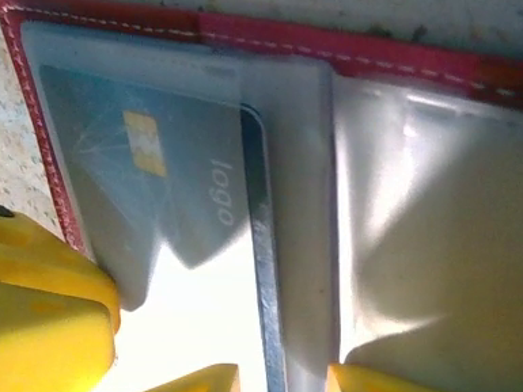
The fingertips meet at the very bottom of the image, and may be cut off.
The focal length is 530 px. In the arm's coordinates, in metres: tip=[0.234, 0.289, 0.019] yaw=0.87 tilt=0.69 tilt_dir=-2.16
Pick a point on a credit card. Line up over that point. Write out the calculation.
Credit card: at (155, 174)
Going straight down, the gripper lands at: (302, 372)
Offset right in the image ≈ -0.030 m
Offset up in the image ≈ 0.032 m
Image right, in the arm's axes = (cos(yaw), sin(yaw)) = (cos(0.87), sin(0.87)) = (0.645, 0.764)
Image up, in the arm's axes = (-sin(yaw), cos(yaw)) = (-0.764, 0.645)
Move = offset right × image right + offset up × image up = -0.030 × (0.645, 0.764) + 0.032 × (-0.764, 0.645) = (-0.044, -0.002) m
Target = tip + move = (0.234, 0.289) + (-0.044, -0.002) = (0.190, 0.287) m
Length of the move = √((-0.044)² + (-0.002)²) = 0.044 m
Lined up already (within 0.02 m)? 0.044 ≥ 0.02, so no
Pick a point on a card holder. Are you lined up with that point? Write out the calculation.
Card holder: at (385, 59)
Going straight down, the gripper lands at: (302, 372)
Offset right in the image ≈ 0.010 m
Offset up in the image ≈ 0.058 m
Image right, in the arm's axes = (cos(yaw), sin(yaw)) = (cos(0.87), sin(0.87)) = (0.645, 0.764)
Image up, in the arm's axes = (-sin(yaw), cos(yaw)) = (-0.764, 0.645)
Move = offset right × image right + offset up × image up = 0.010 × (0.645, 0.764) + 0.058 × (-0.764, 0.645) = (-0.038, 0.045) m
Target = tip + move = (0.234, 0.289) + (-0.038, 0.045) = (0.196, 0.334) m
Length of the move = √((-0.038)² + 0.045²) = 0.059 m
Lined up (within 0.02 m)? 0.059 ≥ 0.02, so no
